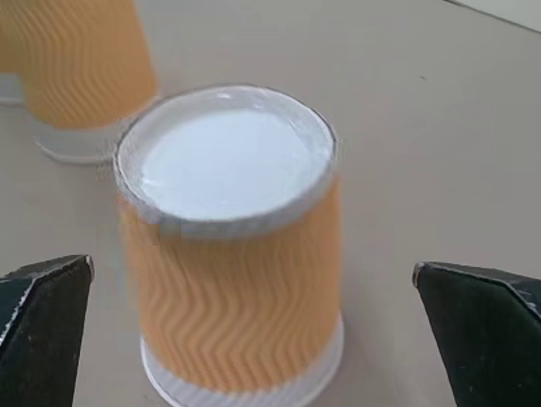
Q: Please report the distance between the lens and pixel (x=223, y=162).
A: I'd say 0.132 m.
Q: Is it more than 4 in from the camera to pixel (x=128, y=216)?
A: yes
